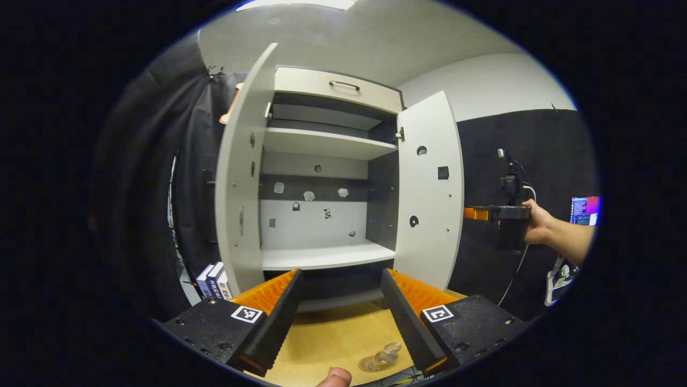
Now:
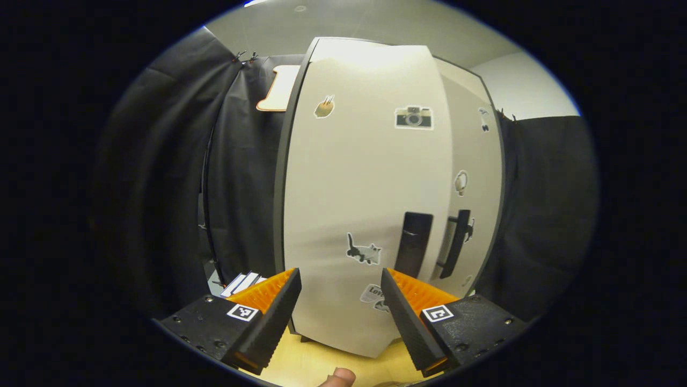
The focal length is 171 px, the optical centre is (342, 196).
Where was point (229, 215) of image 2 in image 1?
[194, 215]
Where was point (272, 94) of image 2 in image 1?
[232, 110]
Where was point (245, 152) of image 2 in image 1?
[207, 159]
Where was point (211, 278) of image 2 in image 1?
[182, 275]
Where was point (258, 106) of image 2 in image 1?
[221, 120]
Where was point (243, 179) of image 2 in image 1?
[205, 183]
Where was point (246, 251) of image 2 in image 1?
[209, 249]
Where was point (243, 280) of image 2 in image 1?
[213, 268]
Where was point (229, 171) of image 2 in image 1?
[194, 176]
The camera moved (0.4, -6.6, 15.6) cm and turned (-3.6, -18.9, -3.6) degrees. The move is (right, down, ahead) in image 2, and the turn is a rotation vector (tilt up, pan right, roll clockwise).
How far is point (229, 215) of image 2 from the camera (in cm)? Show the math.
Same point in image 1: (194, 215)
Lens distortion: too large to triangulate
Estimated depth ≈ 56.8 cm
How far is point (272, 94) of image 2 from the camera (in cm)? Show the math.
Same point in image 1: (232, 110)
Lens distortion: too large to triangulate
Estimated depth ≈ 53.2 cm
